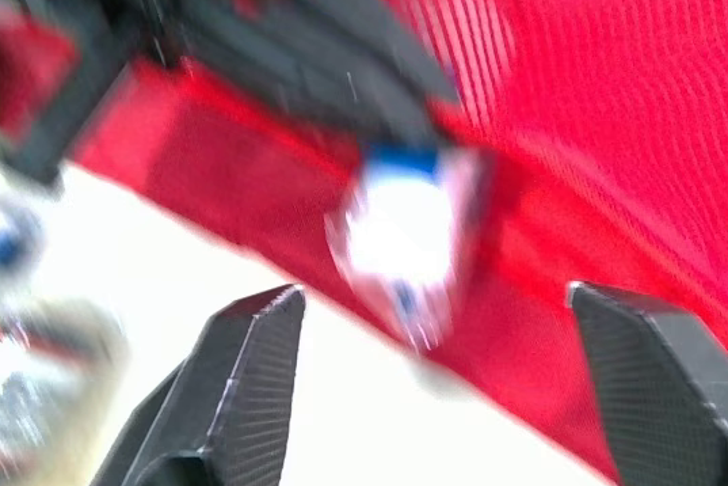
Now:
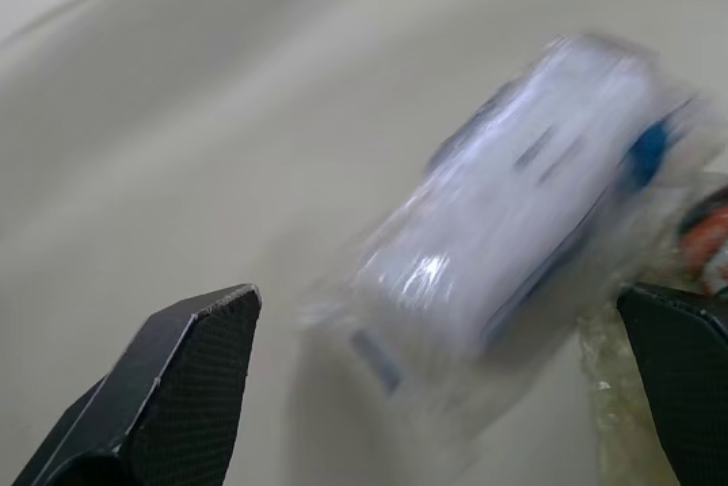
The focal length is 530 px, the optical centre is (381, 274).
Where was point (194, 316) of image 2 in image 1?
on the gripper
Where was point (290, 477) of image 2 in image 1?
out of view
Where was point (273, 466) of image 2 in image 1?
out of view
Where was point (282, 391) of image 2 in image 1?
out of view
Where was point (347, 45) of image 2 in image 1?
out of view
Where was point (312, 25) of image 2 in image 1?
out of view
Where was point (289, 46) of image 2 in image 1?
out of view
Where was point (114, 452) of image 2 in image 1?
on the gripper
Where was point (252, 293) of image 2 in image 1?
on the gripper
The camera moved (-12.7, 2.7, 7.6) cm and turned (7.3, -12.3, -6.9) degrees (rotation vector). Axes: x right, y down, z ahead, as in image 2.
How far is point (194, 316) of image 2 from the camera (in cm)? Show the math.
Same point in image 1: it moves with the camera, so can't triangulate
Depth ≈ 7.6 cm
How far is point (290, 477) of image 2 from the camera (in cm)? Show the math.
Same point in image 1: out of view, so can't triangulate
Depth ≈ 9.8 cm
